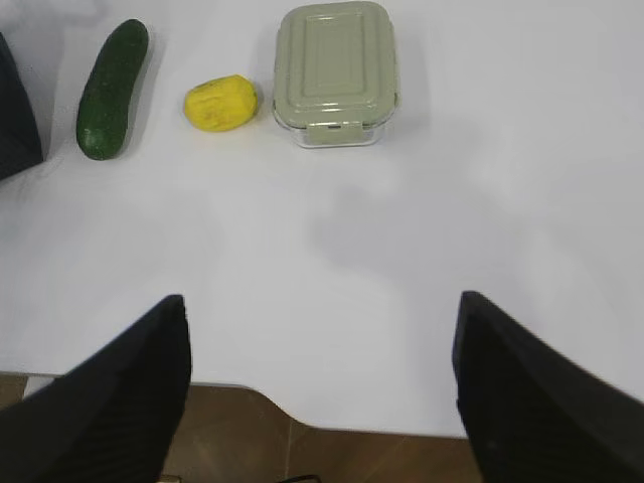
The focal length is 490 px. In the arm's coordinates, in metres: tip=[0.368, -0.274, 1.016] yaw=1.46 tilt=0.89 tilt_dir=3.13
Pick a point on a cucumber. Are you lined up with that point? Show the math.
Cucumber: at (113, 88)
Going straight down, the gripper lands at: (355, 416)
Gap right in the image ≈ -0.219 m
Gap up in the image ≈ 0.297 m
Image right, in the arm's axes = (cos(yaw), sin(yaw)) = (cos(1.46), sin(1.46)) = (0.111, 0.994)
Image up, in the arm's axes = (-sin(yaw), cos(yaw)) = (-0.994, 0.111)
Move = gap right × image right + gap up × image up = -0.219 × (0.111, 0.994) + 0.297 × (-0.994, 0.111) = (-0.320, -0.185) m
New position = tip + move = (0.368, -0.274) + (-0.320, -0.185) = (0.048, -0.459) m
Length of the move = √((-0.320)² + (-0.185)²) = 0.370 m
Lined up (within 0.02 m)? 0.370 ≥ 0.02, so no
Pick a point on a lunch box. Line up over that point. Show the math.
Lunch box: at (336, 73)
Going straight down, the gripper lands at: (355, 416)
Gap right in the image ≈ -0.004 m
Gap up in the image ≈ 0.268 m
Image right, in the arm's axes = (cos(yaw), sin(yaw)) = (cos(1.46), sin(1.46)) = (0.111, 0.994)
Image up, in the arm's axes = (-sin(yaw), cos(yaw)) = (-0.994, 0.111)
Move = gap right × image right + gap up × image up = -0.004 × (0.111, 0.994) + 0.268 × (-0.994, 0.111) = (-0.267, 0.026) m
New position = tip + move = (0.368, -0.274) + (-0.267, 0.026) = (0.101, -0.248) m
Length of the move = √((-0.267)² + 0.026²) = 0.268 m
Already lined up (within 0.02 m)? 0.268 ≥ 0.02, so no
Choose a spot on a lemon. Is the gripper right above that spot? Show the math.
Lemon: at (220, 102)
Going straight down, the gripper lands at: (355, 416)
Gap right in the image ≈ -0.110 m
Gap up in the image ≈ 0.265 m
Image right, in the arm's axes = (cos(yaw), sin(yaw)) = (cos(1.46), sin(1.46)) = (0.111, 0.994)
Image up, in the arm's axes = (-sin(yaw), cos(yaw)) = (-0.994, 0.111)
Move = gap right × image right + gap up × image up = -0.110 × (0.111, 0.994) + 0.265 × (-0.994, 0.111) = (-0.276, -0.080) m
New position = tip + move = (0.368, -0.274) + (-0.276, -0.080) = (0.092, -0.354) m
Length of the move = √((-0.276)² + (-0.080)²) = 0.287 m
Lined up (within 0.02 m)? 0.287 ≥ 0.02, so no
